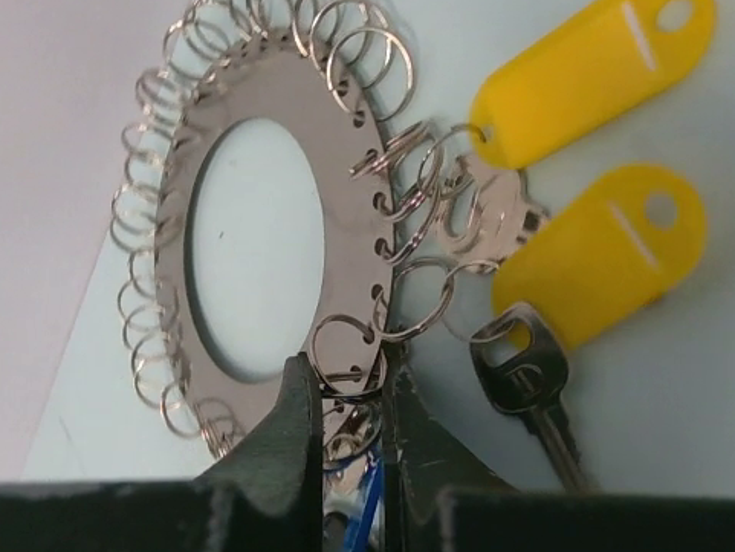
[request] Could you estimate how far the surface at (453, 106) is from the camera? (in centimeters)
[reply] 14.3
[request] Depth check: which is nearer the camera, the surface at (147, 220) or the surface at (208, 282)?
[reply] surface at (208, 282)
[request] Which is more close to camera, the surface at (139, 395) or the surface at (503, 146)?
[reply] surface at (503, 146)
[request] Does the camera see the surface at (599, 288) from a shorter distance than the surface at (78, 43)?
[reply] yep
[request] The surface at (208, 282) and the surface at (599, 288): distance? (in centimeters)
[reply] 15.6
